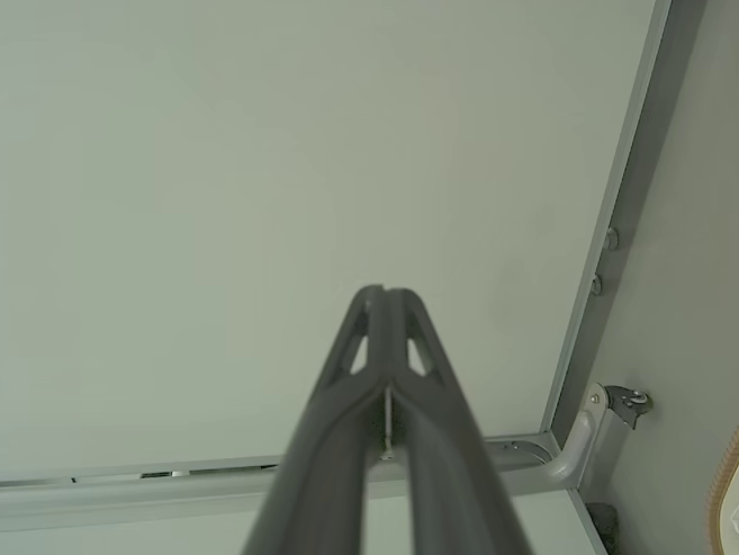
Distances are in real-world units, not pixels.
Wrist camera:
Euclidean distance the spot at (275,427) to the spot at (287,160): 47.0 cm
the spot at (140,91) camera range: 62.5 cm
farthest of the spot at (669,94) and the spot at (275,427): the spot at (275,427)
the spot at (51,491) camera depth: 87.8 cm
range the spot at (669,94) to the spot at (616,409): 44.9 cm
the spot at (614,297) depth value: 89.8 cm
